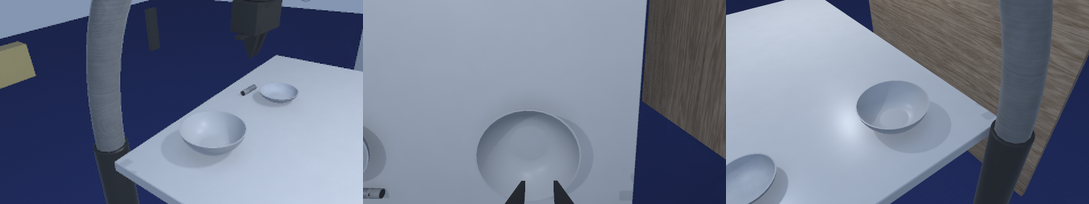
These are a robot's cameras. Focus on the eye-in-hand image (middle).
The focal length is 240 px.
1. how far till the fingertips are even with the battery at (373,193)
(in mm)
~254mm
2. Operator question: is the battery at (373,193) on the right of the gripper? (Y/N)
N
